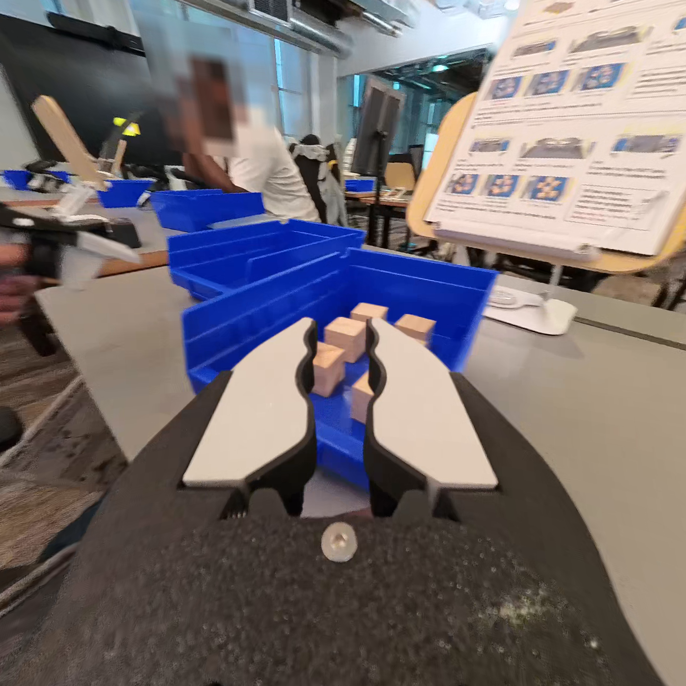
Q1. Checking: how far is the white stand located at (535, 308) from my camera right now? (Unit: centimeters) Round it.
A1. 51

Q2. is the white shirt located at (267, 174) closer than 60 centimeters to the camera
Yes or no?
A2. No.

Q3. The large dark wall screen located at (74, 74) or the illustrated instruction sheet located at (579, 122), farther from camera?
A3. large dark wall screen

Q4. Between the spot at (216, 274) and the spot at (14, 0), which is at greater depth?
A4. spot at (14, 0)

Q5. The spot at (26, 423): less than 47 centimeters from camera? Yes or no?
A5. No.

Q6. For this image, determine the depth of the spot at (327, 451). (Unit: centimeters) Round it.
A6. 19

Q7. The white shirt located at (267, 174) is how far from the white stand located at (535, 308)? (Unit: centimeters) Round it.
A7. 119

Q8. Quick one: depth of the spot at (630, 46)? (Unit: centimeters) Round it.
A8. 36

